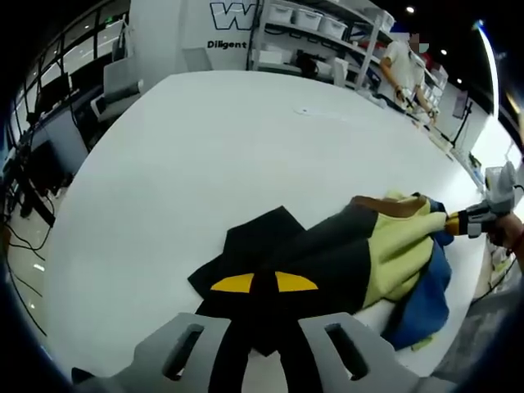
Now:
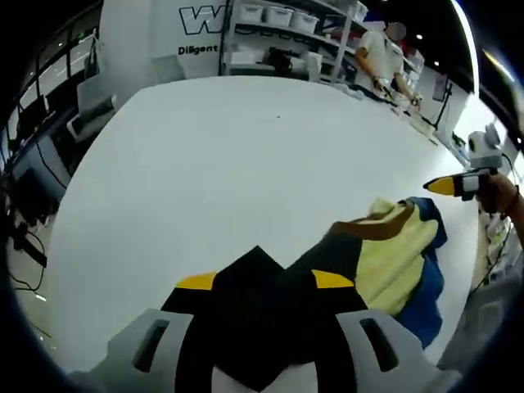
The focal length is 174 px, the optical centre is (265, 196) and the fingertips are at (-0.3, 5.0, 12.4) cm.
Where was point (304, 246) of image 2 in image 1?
[324, 215]
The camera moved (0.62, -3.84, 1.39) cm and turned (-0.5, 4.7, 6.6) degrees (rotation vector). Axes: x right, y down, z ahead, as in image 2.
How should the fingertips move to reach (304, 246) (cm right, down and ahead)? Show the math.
In image 1: (324, 215)
Lens distortion: small
Without the rotation = (324, 215) rotated by (0.5, -4.7, -6.6) degrees = (310, 207)
Disparity in y = 207 − 246 = -39 px
Pixels from centre = 207 − 196 = 11 px
Depth = (focal length × move down − pixels from centre × move ahead) / disparity = (174 × (-3.84) − 11 × 1.39) / (-39) = (-668.16 − 15.29) / (-39) = -683.45 / (-39) = 17.5 cm
Right of the camera ≈ 4.1 cm
Down from the camera ≈ 5.3 cm
Offset = (right, down, depth) − fingertips = (4.1, 5.3, 17.5) − (-0.3, 5.0, 12.4) = (4.4, 0.3, 5.1) cm
If I closed now, would that point be between the fingertips? no
